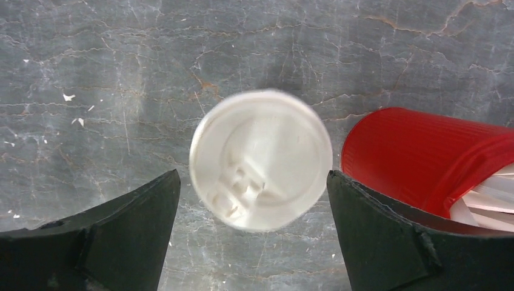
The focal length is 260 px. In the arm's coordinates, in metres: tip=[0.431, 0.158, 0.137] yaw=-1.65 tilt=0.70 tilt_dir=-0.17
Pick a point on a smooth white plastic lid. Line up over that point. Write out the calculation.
Smooth white plastic lid: pixel (272, 183)
Where the gripper would land: (250, 162)
Error right in the picture ≈ 0.015 m
Error up in the picture ≈ -0.015 m
Picture right, in the arm's axes = (cos(yaw), sin(yaw)) = (cos(-1.65), sin(-1.65)) = (-0.079, -0.997)
Picture up, in the arm's axes = (-sin(yaw), cos(yaw)) = (0.997, -0.079)
Move = error right × picture right + error up × picture up = 0.015 × (-0.079, -0.997) + (-0.015) × (0.997, -0.079) = (-0.016, -0.014) m
Goal = tip + move = (0.431, 0.158) + (-0.016, -0.014) = (0.415, 0.144) m
Length of the move = √((-0.016)² + (-0.014)²) = 0.021 m
Lined up already (within 0.02 m)? 0.021 ≥ 0.02, so no
